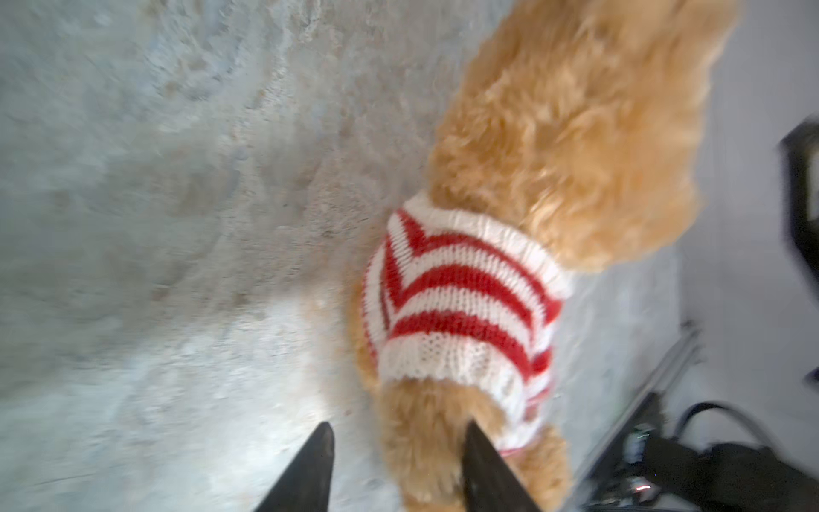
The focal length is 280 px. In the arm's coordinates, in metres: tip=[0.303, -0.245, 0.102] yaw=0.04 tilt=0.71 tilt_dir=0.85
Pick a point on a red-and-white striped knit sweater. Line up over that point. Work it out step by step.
Red-and-white striped knit sweater: pixel (467, 290)
Where the gripper would land: (392, 438)
Gap right in the image ≈ 0.020 m
Gap up in the image ≈ 0.045 m
Image right, in the arm's axes = (cos(yaw), sin(yaw)) = (cos(0.04), sin(0.04)) = (0.999, 0.040)
Image up, in the arm's axes = (-sin(yaw), cos(yaw)) = (-0.040, 0.999)
Move = gap right × image right + gap up × image up = 0.020 × (0.999, 0.040) + 0.045 × (-0.040, 0.999) = (0.018, 0.046) m
Goal = tip + move = (0.303, -0.245) + (0.018, 0.046) = (0.321, -0.199) m
Distance to move = √(0.018² + 0.046²) = 0.049 m
Lined up before the move (within 0.02 m)? 0.049 ≥ 0.02, so no
